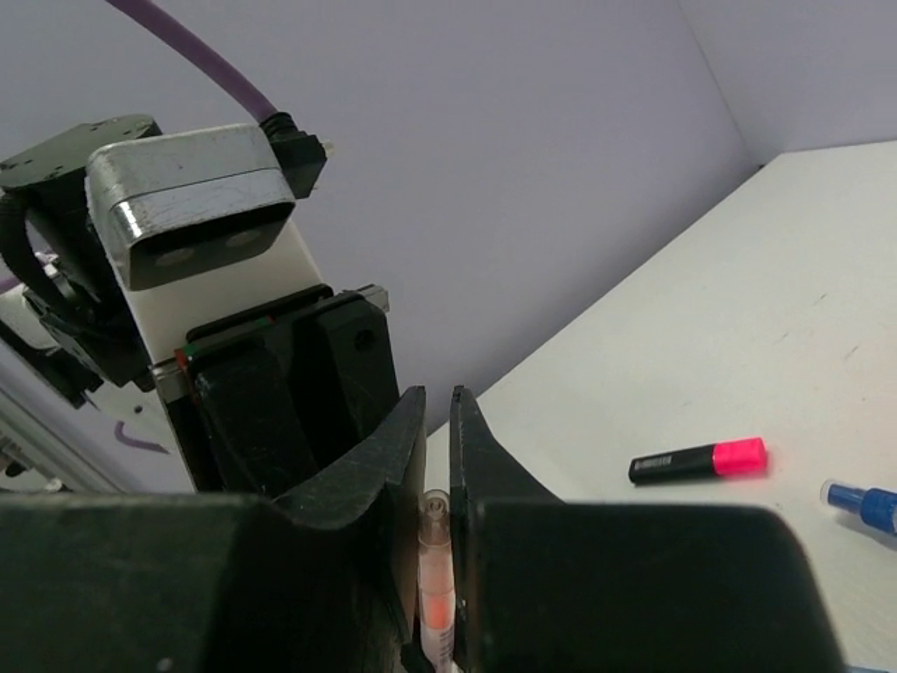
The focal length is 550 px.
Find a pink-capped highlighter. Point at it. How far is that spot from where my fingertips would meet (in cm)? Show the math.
Where the fingertips would meet: at (439, 403), depth ≈ 14.9 cm
Pink-capped highlighter: at (739, 456), depth ≈ 38.4 cm
Forward = object depth − fingertip depth = 38.4 − 14.9 = 23.5 cm
Right of the fingertips ≈ 20.2 cm
Down from the fingertips ≈ 6.8 cm
Straight-line distance = √(forward² + right² + down²) = √(23.5² + 20.2² + 6.8²) = 31.7 cm
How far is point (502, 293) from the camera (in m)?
0.797
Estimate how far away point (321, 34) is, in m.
0.655
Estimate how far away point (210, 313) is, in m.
0.164
